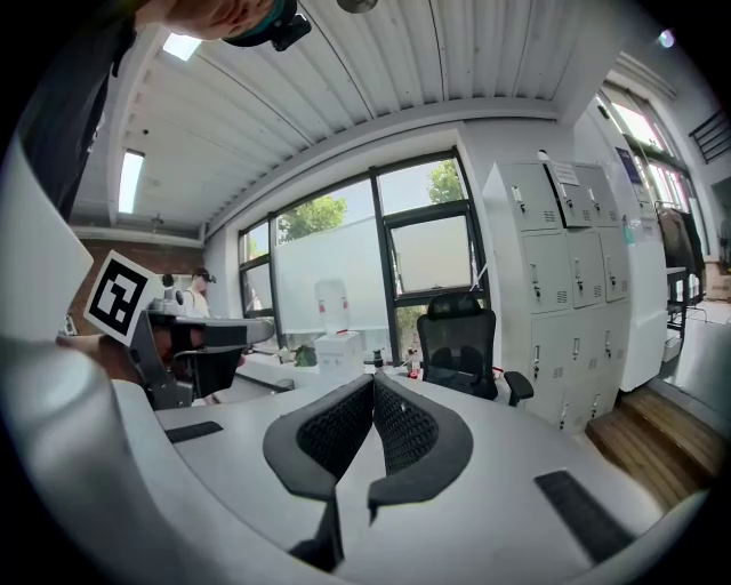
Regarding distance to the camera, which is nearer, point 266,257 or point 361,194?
point 361,194

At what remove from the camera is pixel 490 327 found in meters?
0.933

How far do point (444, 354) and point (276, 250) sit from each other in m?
2.492

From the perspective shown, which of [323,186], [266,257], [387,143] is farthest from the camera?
[266,257]

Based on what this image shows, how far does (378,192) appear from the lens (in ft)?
5.558

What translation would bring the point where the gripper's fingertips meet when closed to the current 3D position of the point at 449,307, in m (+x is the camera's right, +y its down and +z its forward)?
(0.528, 0.054, 0.979)

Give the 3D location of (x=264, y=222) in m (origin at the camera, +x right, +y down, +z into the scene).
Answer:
(-1.741, -1.141, 2.447)

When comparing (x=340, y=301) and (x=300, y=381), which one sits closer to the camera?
(x=340, y=301)

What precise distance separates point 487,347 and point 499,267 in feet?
1.898

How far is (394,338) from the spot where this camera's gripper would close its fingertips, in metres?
1.630

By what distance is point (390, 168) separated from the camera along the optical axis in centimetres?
166.9

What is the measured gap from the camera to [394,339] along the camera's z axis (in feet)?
5.464

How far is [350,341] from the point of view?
1329mm

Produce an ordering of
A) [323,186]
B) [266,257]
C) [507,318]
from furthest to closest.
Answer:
[266,257]
[323,186]
[507,318]

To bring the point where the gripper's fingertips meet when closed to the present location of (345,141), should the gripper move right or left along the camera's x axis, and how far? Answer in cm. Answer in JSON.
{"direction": "left", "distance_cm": 25.0}

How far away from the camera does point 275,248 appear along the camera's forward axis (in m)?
2.335

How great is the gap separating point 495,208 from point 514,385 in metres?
1.045

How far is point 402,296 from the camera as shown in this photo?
1.663 m

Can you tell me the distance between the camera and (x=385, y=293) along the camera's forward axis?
5.517ft

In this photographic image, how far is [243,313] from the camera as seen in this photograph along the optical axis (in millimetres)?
2631

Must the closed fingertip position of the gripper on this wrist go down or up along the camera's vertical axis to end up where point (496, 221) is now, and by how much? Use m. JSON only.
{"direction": "up", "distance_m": 0.532}

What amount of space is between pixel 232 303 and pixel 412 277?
9.442ft

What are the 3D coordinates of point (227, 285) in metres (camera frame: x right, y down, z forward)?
(-2.393, -0.115, 2.400)

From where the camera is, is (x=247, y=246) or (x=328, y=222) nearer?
(x=328, y=222)

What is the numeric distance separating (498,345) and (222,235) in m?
4.166

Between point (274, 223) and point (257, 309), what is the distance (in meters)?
1.398

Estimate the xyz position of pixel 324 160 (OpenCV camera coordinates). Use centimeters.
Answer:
(-51.2, -146.5, 161.6)
